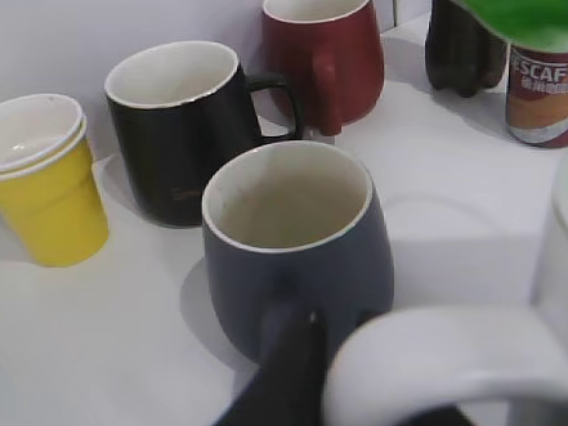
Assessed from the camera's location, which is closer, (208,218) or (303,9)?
(208,218)

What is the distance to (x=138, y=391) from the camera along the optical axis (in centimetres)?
32.0

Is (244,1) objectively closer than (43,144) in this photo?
No

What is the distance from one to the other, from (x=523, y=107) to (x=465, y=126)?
0.05 meters

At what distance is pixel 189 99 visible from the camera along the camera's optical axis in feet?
1.19

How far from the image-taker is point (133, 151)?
0.39 meters

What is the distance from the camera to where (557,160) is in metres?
0.41

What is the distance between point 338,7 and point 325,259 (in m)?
0.28

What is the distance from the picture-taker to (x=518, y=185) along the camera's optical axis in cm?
39.7

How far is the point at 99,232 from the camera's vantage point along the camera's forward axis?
1.325 feet

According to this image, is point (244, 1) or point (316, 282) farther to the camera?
point (244, 1)

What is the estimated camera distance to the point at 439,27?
47.0cm

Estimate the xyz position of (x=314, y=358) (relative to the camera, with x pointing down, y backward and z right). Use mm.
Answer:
(22, -97, 5)

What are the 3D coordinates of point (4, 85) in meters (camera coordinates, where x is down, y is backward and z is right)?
(-0.084, -0.427, -0.182)

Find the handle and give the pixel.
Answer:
(447, 362)

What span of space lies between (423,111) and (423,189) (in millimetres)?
98

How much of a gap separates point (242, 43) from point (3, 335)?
11.05 inches

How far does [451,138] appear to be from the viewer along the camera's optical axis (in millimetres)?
448
